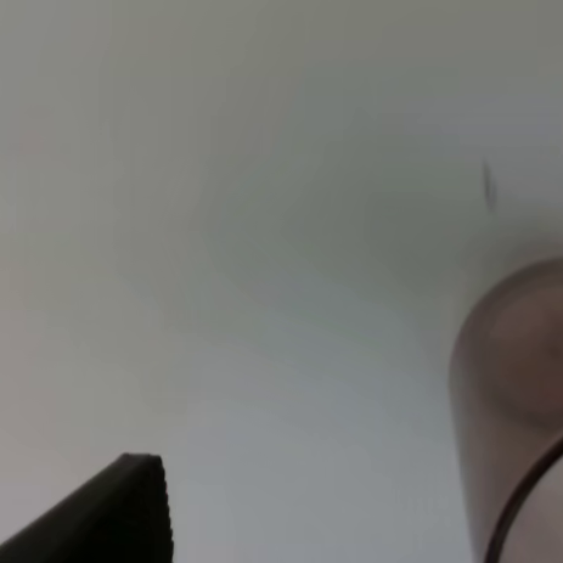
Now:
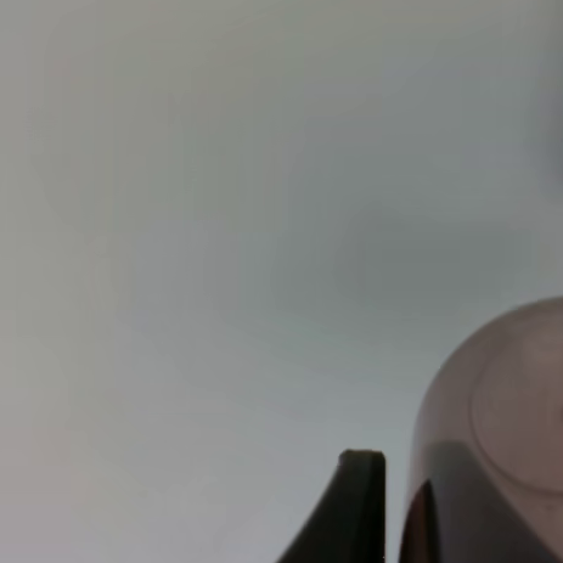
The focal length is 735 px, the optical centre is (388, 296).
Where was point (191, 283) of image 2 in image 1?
[97, 119]
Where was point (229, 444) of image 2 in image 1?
[167, 310]
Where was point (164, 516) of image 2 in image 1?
[105, 396]
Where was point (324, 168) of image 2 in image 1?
out of view
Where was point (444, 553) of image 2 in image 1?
on the gripper
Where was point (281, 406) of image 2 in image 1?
[222, 262]
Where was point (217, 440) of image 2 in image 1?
[153, 307]
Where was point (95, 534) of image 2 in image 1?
[30, 422]
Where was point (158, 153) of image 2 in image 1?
out of view
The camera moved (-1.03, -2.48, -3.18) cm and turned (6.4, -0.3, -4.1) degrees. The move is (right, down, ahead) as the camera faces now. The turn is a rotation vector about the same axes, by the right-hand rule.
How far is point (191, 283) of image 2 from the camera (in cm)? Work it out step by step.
Match in image 1: (97, 119)
Lens distortion: small
Without the rotation = (97, 119) rotated by (-6.4, 0.3, 4.1) degrees = (118, 185)
Shift in y = 185 - 283 = -98 px
Pixels from centre = 185 - 296 = -111 px
Depth = (focal length × move down - pixels from centre × move ahead) / shift = (735 × (-2.48) - (-111) × (-3.18)) / (-98) = (-1822.8 - 352.98) / (-98) = -2175.78 / (-98) = 22.2 cm
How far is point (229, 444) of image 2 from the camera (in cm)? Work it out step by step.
Match in image 1: (167, 310)
Lens distortion: small
Without the rotation = (167, 310) rotated by (-6.4, 0.3, 4.1) degrees = (166, 377)
Shift in y = 377 - 444 = -67 px
Pixels from centre = 377 - 296 = 81 px
Depth = (focal length × move down - pixels from centre × move ahead) / shift = (735 × (-2.48) - 81 × (-3.18)) / (-67) = (-1822.8 - (-257.58)) / (-67) = -1565.22 / (-67) = 23.4 cm
